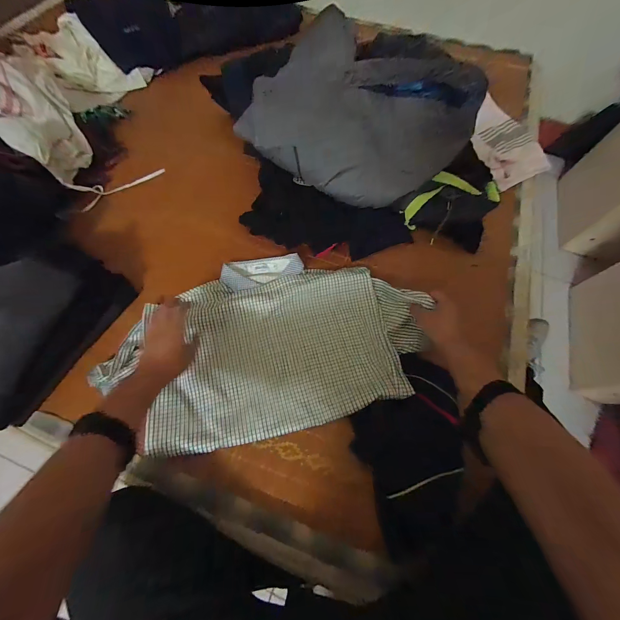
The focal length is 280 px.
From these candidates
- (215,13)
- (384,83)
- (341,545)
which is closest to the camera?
(341,545)

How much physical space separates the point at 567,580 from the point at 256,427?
0.43 metres

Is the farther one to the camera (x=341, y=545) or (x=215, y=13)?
(x=215, y=13)

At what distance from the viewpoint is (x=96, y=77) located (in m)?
0.90

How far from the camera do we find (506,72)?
3.398 ft

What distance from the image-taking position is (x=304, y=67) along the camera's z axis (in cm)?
58.0

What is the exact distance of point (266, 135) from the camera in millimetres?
605

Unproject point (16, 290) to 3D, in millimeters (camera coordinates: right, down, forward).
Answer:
(-516, -34, 483)

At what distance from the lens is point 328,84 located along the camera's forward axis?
1.971ft

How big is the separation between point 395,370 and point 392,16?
2080 millimetres

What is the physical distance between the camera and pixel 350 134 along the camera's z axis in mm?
649

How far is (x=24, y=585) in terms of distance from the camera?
219mm

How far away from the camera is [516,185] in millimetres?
842

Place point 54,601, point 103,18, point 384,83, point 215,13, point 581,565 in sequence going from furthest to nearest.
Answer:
point 215,13, point 103,18, point 384,83, point 581,565, point 54,601

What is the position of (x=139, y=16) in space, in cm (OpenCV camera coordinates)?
(-54.5, -93.2, 87.7)

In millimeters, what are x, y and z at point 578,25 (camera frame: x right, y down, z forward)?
(1104, -1174, 1175)

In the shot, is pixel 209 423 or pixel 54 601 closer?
pixel 54 601

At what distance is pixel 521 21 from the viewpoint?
131.6 centimetres

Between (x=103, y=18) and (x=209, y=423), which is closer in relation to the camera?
(x=209, y=423)

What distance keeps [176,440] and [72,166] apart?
744 mm

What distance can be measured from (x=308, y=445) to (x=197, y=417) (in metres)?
0.21

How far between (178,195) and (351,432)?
0.81m

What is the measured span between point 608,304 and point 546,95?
3.670 feet
